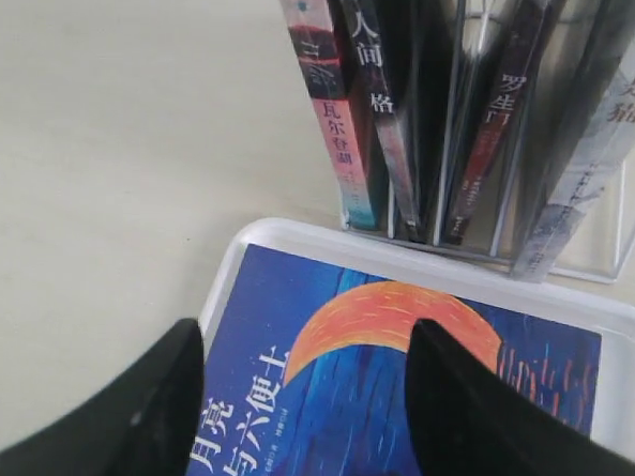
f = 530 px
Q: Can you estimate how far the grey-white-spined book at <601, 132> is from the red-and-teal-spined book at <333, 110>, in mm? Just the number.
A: 102
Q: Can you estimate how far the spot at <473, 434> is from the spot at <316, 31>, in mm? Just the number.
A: 143
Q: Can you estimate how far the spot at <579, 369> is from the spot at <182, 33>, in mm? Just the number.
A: 399
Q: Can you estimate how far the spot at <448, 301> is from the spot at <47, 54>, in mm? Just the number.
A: 425
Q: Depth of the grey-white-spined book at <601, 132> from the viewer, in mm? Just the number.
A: 181
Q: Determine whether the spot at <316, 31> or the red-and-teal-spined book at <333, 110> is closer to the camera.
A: spot at <316, 31>
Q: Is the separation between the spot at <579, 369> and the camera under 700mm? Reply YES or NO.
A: YES
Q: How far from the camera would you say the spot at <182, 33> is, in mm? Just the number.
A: 460
